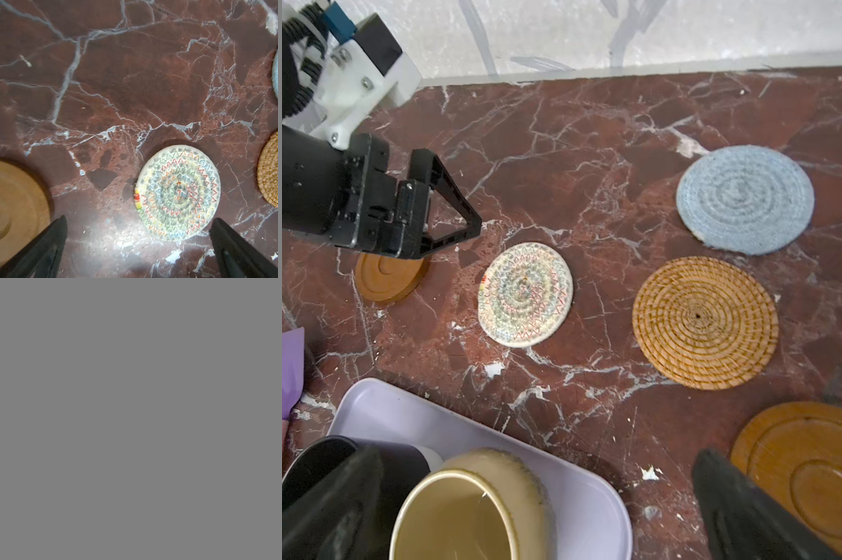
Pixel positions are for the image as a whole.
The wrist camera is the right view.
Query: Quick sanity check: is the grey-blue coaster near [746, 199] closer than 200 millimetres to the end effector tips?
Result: No
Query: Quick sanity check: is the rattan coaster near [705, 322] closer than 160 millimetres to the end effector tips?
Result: No
